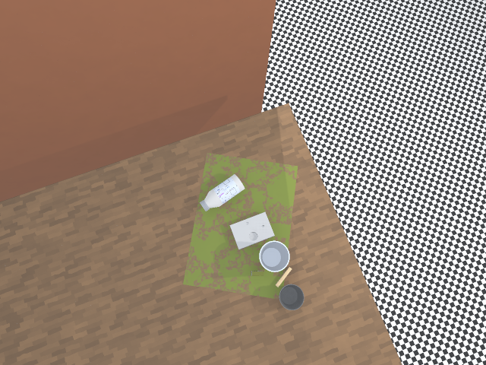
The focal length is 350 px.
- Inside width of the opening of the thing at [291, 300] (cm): 6.0
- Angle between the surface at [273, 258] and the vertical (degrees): 90
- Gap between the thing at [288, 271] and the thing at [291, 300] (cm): 1.0
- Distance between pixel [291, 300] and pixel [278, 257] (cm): 11.6
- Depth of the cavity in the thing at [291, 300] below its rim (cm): 5.1
